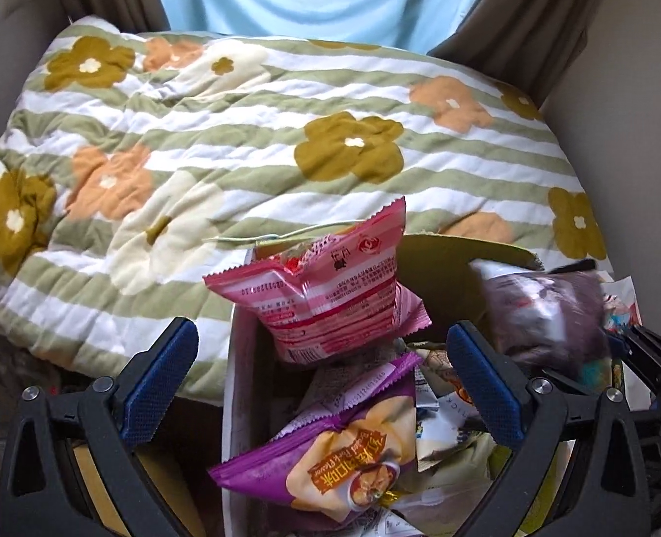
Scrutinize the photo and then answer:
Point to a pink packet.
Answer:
[333, 294]

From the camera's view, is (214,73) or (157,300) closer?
(157,300)

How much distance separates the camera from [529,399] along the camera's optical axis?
0.07 metres

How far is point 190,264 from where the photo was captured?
1.827 ft

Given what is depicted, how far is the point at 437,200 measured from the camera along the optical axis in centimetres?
71.4

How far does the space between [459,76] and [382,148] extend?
0.64 metres

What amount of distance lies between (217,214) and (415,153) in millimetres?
551

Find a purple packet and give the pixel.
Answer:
(347, 446)

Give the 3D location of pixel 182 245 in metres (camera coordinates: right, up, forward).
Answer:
(-0.303, 0.042, 0.568)

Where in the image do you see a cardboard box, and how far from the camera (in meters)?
[237,377], 0.188 meters

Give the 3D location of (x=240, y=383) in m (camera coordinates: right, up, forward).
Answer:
(-0.061, -0.081, 0.194)

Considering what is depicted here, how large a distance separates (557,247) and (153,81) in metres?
1.39

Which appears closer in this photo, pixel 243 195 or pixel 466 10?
pixel 243 195

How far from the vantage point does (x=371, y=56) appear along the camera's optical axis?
921 millimetres

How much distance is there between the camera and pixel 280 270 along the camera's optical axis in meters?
0.17

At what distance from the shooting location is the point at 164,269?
54.1 cm

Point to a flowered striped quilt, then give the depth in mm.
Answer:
[249, 141], 709 mm

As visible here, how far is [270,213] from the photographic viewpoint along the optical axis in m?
0.63

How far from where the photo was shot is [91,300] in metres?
0.48

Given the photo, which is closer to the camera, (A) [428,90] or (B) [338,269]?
(B) [338,269]

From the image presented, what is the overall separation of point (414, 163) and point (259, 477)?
78.5cm
